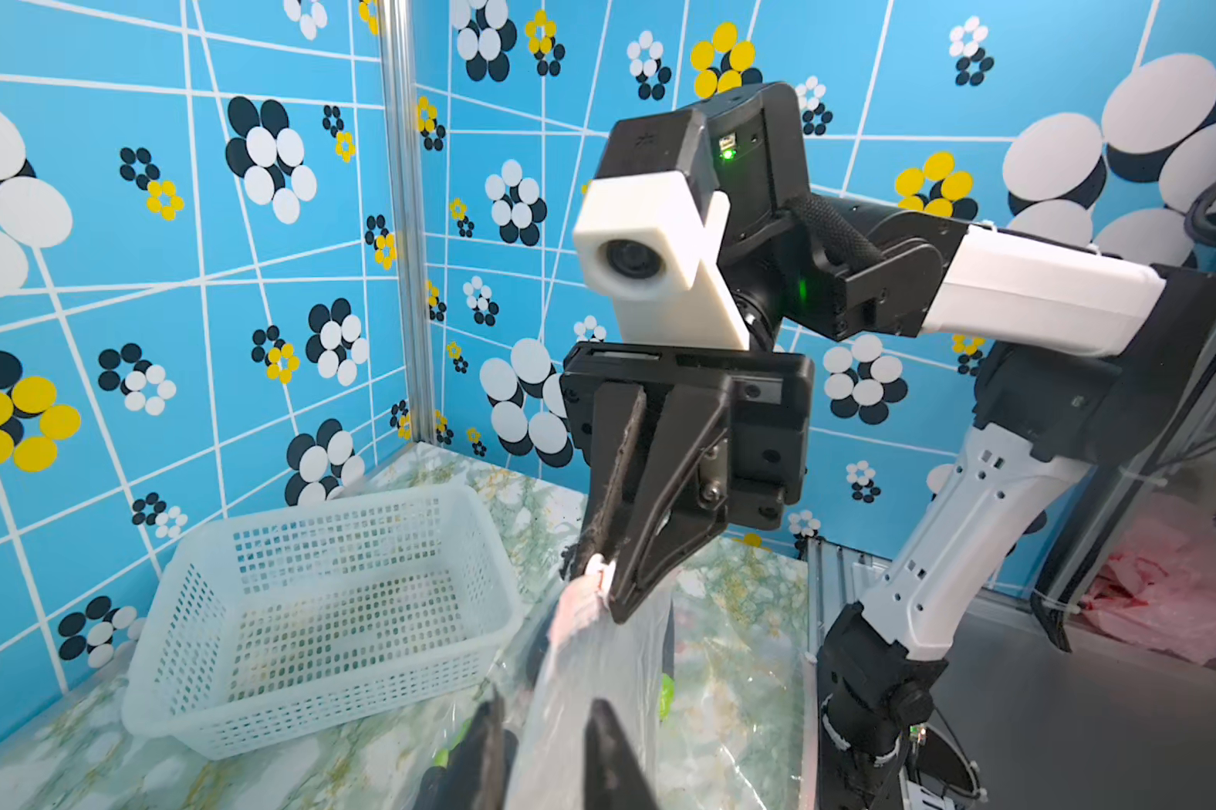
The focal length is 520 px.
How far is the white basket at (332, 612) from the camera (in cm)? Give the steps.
Physical size ~ 25.6 cm
Opposite edges: (280, 511), (339, 723)
Apparent size = sqrt((339 - 280)**2 + (723 - 511)**2) = 220 px
Distance from the camera = focal length * physical size / apparent size = 520 * 25.6 / 220 = 60.5 cm
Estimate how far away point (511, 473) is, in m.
0.957
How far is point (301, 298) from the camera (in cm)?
75.8
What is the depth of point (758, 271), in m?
0.256
